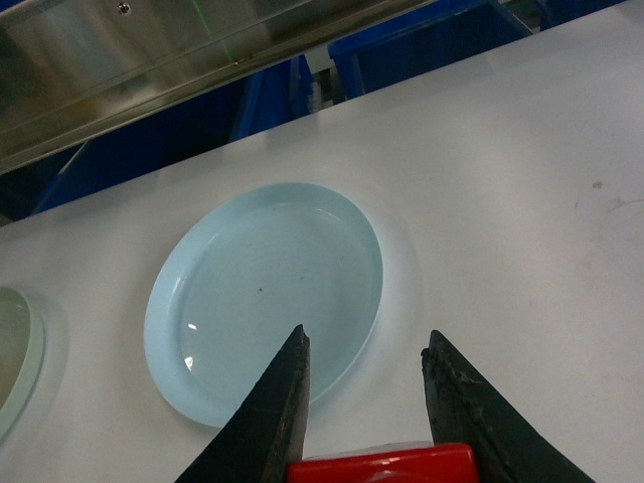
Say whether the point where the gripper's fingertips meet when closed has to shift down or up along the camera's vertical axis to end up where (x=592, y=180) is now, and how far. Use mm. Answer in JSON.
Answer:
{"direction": "up", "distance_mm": 68}

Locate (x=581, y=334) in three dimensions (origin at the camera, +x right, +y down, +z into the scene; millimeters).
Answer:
(138, 47, 219)

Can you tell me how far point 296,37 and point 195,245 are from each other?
0.185 metres

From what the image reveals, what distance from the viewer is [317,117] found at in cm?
39.8

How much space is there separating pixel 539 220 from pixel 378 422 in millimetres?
165

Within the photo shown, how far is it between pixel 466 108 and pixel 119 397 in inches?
14.17

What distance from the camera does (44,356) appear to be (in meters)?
0.347

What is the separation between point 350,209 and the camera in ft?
0.983

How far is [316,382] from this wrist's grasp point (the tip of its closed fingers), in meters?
0.162

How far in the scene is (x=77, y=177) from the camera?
2.225ft

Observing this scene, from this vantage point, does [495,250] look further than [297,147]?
No

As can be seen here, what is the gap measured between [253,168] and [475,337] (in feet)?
0.842

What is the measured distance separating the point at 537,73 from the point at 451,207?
0.152 meters

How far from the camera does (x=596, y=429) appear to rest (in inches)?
7.65

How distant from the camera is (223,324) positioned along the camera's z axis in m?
0.301

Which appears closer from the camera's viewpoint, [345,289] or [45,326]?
[345,289]

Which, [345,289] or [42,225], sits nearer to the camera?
[345,289]

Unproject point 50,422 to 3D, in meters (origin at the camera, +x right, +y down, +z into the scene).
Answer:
(-0.214, 0.134, 0.308)

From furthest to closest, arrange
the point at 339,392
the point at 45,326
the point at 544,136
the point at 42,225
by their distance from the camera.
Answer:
the point at 42,225
the point at 45,326
the point at 544,136
the point at 339,392

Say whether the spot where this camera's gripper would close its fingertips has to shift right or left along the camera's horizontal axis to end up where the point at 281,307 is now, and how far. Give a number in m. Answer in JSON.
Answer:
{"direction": "left", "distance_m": 0.044}

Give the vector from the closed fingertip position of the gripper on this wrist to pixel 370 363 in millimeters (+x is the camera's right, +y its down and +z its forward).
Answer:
(17, 48, 145)

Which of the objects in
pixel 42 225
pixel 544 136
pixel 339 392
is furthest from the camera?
pixel 42 225

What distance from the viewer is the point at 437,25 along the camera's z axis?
890mm

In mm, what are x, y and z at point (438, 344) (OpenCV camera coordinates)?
(25, 22, 90)

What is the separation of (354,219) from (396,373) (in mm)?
115

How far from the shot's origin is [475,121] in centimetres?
32.8

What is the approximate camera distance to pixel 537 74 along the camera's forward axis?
334 mm
